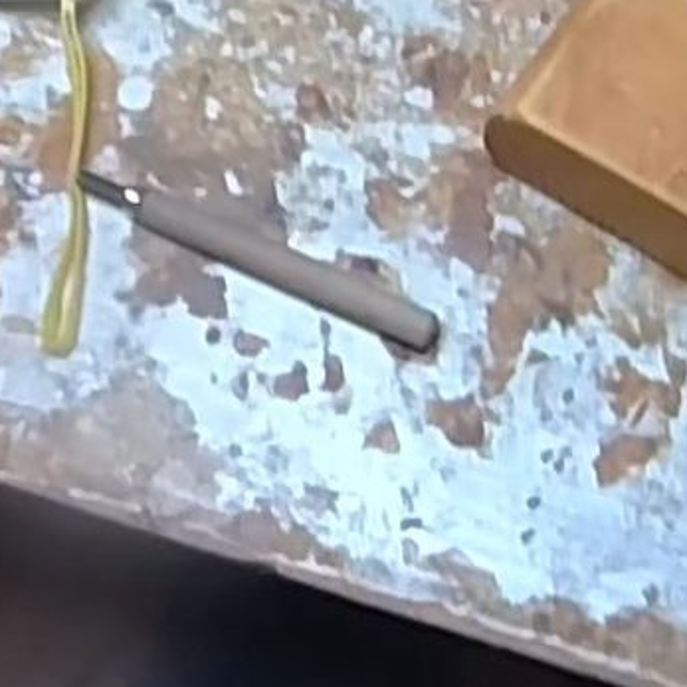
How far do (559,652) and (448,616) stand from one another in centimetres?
3.3

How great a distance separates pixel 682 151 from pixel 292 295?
5.16 inches

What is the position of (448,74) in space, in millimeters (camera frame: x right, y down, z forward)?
(37, -94, 442)

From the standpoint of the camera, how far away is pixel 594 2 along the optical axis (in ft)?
1.337

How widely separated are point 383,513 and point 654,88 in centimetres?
15.7

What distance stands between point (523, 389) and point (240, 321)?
9.3 cm

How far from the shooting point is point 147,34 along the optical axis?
1.471ft

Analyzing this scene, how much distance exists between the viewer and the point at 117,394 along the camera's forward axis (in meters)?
0.405

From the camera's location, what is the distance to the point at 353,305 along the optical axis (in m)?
0.410

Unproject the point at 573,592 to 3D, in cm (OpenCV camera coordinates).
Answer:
(6.8, 7.3, 38.3)

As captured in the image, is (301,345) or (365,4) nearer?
(301,345)

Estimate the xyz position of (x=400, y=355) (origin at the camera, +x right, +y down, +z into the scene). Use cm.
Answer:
(1.8, 0.4, 40.7)

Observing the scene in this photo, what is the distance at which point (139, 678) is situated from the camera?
109.5 cm

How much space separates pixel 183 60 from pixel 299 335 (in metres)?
0.111

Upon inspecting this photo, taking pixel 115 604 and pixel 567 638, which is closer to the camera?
pixel 567 638

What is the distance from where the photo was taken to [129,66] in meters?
0.444

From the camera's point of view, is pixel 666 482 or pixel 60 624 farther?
pixel 60 624

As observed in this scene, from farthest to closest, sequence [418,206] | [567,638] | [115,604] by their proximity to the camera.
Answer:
[115,604] > [418,206] > [567,638]

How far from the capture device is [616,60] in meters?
0.398

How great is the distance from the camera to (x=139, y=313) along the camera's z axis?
1.358ft

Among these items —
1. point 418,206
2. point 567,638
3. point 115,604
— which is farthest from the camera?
point 115,604

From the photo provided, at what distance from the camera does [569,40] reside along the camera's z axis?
401 mm

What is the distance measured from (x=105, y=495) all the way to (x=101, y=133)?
12.5 cm
